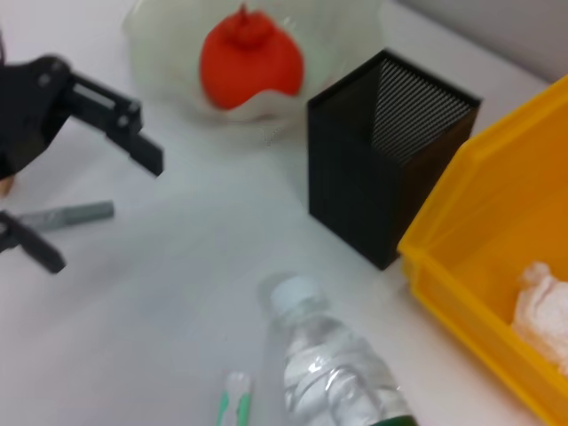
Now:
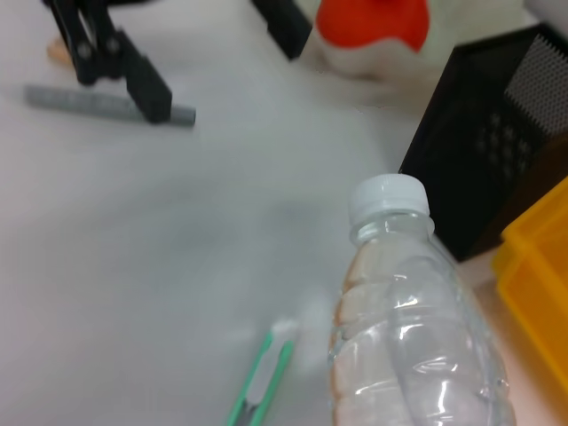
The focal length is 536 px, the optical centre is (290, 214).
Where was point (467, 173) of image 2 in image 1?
[357, 200]
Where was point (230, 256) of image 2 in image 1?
[176, 332]
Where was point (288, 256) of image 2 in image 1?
[228, 314]
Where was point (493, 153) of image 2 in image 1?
[369, 182]
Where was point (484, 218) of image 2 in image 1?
[383, 234]
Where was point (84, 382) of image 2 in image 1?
out of view
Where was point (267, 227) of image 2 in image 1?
[203, 293]
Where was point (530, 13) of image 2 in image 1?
[398, 7]
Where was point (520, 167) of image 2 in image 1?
[393, 190]
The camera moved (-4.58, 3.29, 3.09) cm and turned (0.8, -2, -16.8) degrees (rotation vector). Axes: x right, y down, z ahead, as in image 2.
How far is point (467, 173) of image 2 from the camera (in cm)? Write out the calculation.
Match in image 1: (357, 200)
Lens distortion: small
With the camera's turn undone = (357, 200) rotated by (-0.8, 2, 16.8) degrees = (376, 230)
Parallax in x = 376 - 467 = -91 px
Pixels from centre = 376 - 290 = 86 px
Depth = (focal length × move right - pixels from centre × move ahead) / parallax = (536 × (-4.58) - 86 × 3.09) / (-91) = (-2454.88 - 265.74) / (-91) = -2720.62 / (-91) = 29.9 cm
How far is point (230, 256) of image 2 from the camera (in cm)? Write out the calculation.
Match in image 1: (176, 332)
Lens distortion: small
With the camera's turn undone = (176, 332) rotated by (-0.8, 2, 16.8) degrees = (165, 304)
Parallax in x = 165 - 230 = -65 px
Pixels from centre = 165 - 290 = -125 px
Depth = (focal length × move right - pixels from centre × move ahead) / parallax = (536 × (-4.58) - (-125) × 3.09) / (-65) = (-2454.88 - (-386.25)) / (-65) = -2068.63 / (-65) = 31.8 cm
